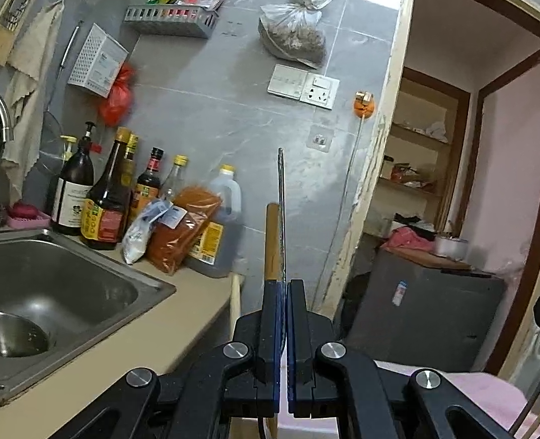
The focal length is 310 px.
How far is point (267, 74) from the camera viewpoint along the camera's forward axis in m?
0.741

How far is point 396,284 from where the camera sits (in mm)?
1234

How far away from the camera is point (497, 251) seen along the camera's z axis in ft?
4.031

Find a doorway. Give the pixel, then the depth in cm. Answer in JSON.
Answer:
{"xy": [478, 171], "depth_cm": 161.1}

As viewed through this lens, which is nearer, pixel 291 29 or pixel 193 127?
pixel 291 29

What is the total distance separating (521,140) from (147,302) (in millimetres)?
1729

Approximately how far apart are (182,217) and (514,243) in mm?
1398

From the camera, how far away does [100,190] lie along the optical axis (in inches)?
23.17

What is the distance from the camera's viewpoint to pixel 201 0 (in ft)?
2.194

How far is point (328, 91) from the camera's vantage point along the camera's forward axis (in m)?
0.724

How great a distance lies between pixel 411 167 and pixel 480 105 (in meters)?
0.696

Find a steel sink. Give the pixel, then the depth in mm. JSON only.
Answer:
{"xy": [40, 267], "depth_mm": 509}

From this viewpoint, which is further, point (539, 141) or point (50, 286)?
point (539, 141)

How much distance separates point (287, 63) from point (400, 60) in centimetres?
31.7

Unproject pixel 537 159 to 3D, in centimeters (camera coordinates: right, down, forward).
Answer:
(122.6, -26.3, 100.0)

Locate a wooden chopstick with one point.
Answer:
(271, 242)

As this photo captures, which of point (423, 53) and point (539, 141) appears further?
point (423, 53)

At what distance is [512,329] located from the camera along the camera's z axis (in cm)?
77.7

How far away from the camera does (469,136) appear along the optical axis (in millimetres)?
1763

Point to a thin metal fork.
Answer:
(281, 197)

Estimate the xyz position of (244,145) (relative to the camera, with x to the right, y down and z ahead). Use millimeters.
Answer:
(-65, -185, 757)
